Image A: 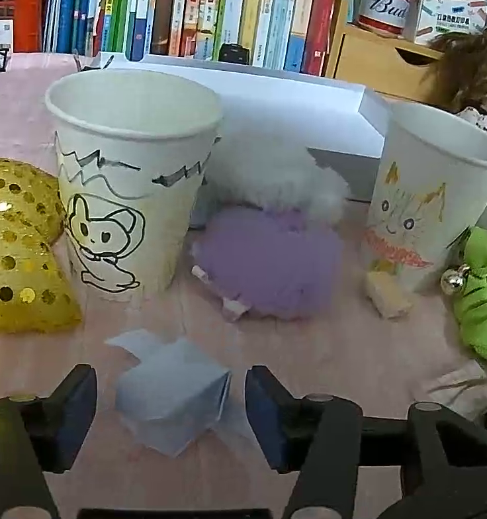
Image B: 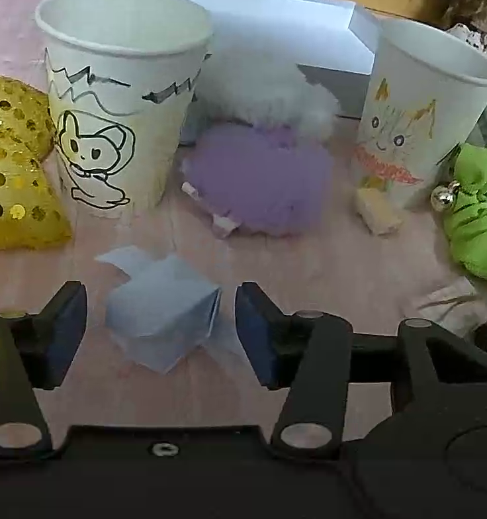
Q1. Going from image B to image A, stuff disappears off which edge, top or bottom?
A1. bottom

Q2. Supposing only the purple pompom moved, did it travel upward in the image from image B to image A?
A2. no

